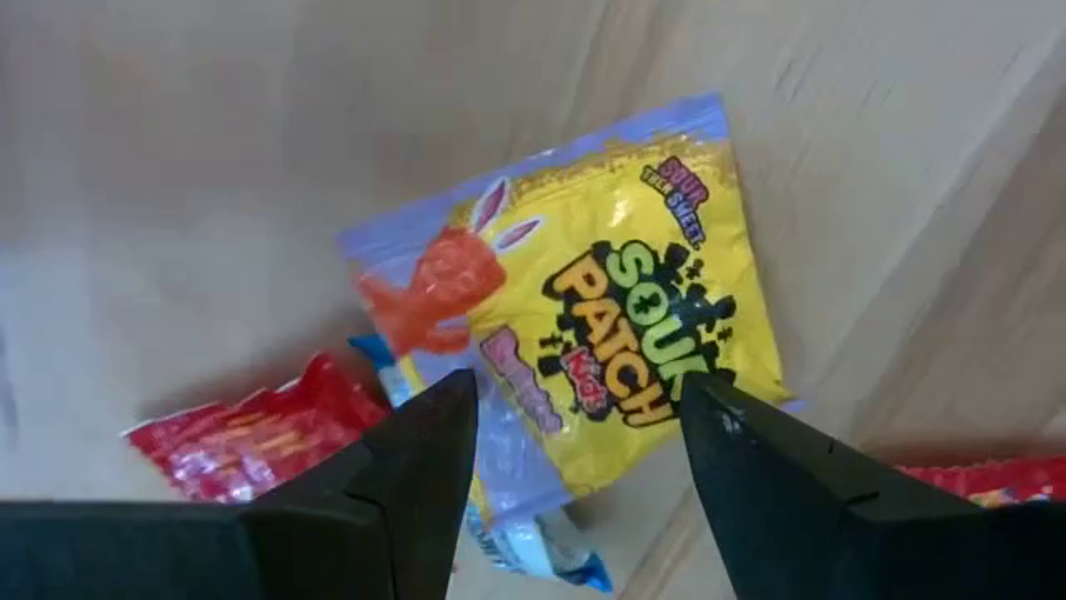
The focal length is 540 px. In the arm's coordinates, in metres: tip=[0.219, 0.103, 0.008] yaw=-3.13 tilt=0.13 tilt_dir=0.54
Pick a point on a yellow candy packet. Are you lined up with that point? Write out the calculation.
Yellow candy packet: at (642, 334)
Going straight down, the gripper lands at: (586, 398)
Offset right in the image ~ 0.011 m
Offset up in the image ~ 0.013 m
Image right, in the arm's axes = (cos(yaw), sin(yaw)) = (cos(-3.13), sin(-3.13)) = (-1.000, -0.012)
Image up, in the arm's axes = (-sin(yaw), cos(yaw)) = (0.012, -1.000)
Move = offset right * image right + offset up * image up = 0.011 * (-1.000, -0.012) + 0.013 * (0.012, -1.000) = (-0.011, -0.013) m
Goal = tip + move = (0.219, 0.103) + (-0.011, -0.013) = (0.208, 0.090) m
Distance to move = sqrt((-0.011)**2 + (-0.013)**2) = 0.017 m
Lined up (within 0.02 m)? 0.017 < 0.02, so yes
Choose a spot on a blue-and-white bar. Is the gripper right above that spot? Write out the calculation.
Blue-and-white bar: at (518, 542)
Going straight down, the gripper lands at: (586, 398)
Offset right in the image ~ -0.014 m
Offset up in the image ~ -0.040 m
Image right, in the arm's axes = (cos(yaw), sin(yaw)) = (cos(-3.13), sin(-3.13)) = (-1.000, -0.012)
Image up, in the arm's axes = (-sin(yaw), cos(yaw)) = (0.012, -1.000)
Move = offset right * image right + offset up * image up = -0.014 * (-1.000, -0.012) + (-0.040) * (0.012, -1.000) = (0.014, 0.040) m
Goal = tip + move = (0.219, 0.103) + (0.014, 0.040) = (0.233, 0.143) m
Distance to move = sqrt(0.014**2 + 0.040**2) = 0.042 m
Lined up (within 0.02 m)? 0.042 >= 0.02, so no
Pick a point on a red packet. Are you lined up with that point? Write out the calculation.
Red packet: at (250, 442)
Going straight down, the gripper lands at: (586, 398)
Offset right in the image ~ -0.085 m
Offset up in the image ~ -0.026 m
Image right, in the arm's axes = (cos(yaw), sin(yaw)) = (cos(-3.13), sin(-3.13)) = (-1.000, -0.012)
Image up, in the arm's axes = (-sin(yaw), cos(yaw)) = (0.012, -1.000)
Move = offset right * image right + offset up * image up = -0.085 * (-1.000, -0.012) + (-0.026) * (0.012, -1.000) = (0.085, 0.027) m
Goal = tip + move = (0.219, 0.103) + (0.085, 0.027) = (0.304, 0.130) m
Distance to move = sqrt(0.085**2 + 0.027**2) = 0.089 m
Lined up (within 0.02 m)? 0.089 >= 0.02, so no
